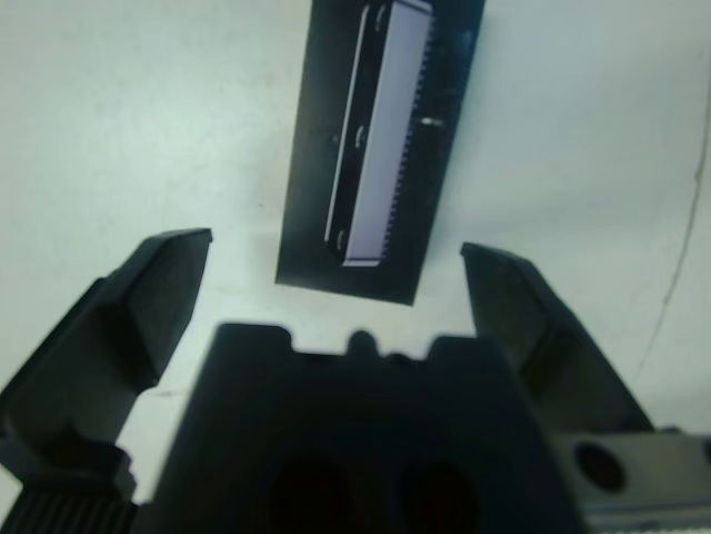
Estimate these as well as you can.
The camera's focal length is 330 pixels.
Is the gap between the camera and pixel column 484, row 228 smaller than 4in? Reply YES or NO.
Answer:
NO
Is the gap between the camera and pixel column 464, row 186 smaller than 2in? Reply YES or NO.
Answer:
NO
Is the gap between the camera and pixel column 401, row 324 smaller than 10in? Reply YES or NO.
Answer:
YES
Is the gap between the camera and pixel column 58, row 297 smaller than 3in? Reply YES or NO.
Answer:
NO
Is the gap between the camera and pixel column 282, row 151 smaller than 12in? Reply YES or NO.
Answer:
YES
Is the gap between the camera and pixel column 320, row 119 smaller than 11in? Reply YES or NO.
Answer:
YES
